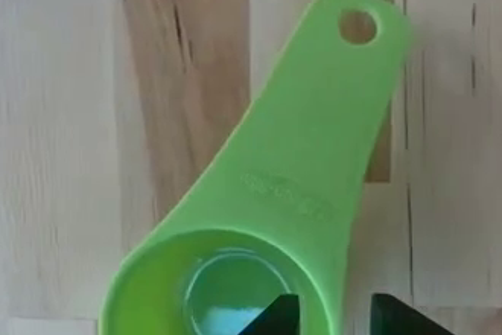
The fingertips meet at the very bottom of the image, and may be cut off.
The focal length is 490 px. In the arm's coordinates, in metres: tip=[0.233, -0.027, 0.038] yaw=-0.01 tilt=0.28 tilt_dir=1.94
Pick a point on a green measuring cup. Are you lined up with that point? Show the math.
Green measuring cup: at (250, 242)
Where the gripper would land: (342, 299)
Gap right in the image: about -0.025 m
Gap up in the image: about 0.015 m
Image right, in the arm's axes = (cos(yaw), sin(yaw)) = (cos(-0.01), sin(-0.01)) = (1.000, -0.010)
Image up, in the arm's axes = (-sin(yaw), cos(yaw)) = (0.010, 1.000)
Move = gap right * image right + gap up * image up = -0.025 * (1.000, -0.010) + 0.015 * (0.010, 1.000) = (-0.025, 0.015) m
Goal = tip + move = (0.233, -0.027) + (-0.025, 0.015) = (0.208, -0.012) m
Length of the move = sqrt((-0.025)^2 + 0.015^2) = 0.029 m
Lined up (within 0.02 m)? 0.029 >= 0.02, so no
